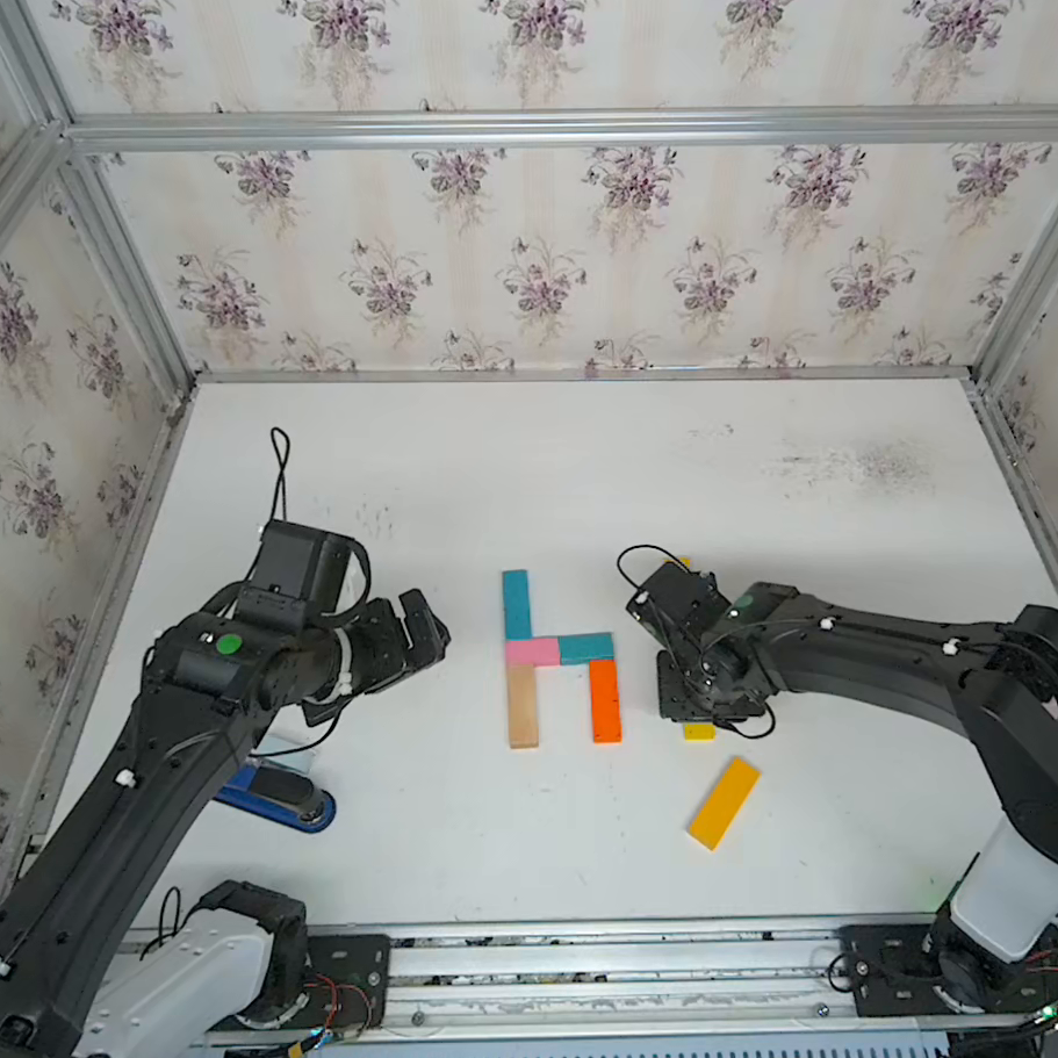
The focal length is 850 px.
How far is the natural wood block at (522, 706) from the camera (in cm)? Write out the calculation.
Edge pixels: (522, 663), (522, 749)
Physical span ≈ 9.1 cm
Apparent span = 749 - 663 = 86 px
Depth = focal length × physical span / apparent span = 850 × 9.1 / 86 = 89.9 cm
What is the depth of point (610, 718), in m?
0.903
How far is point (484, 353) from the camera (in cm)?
124.4
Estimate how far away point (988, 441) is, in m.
1.174
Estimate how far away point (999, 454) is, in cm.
116.5
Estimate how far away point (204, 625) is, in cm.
54.4
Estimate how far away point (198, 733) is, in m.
0.488
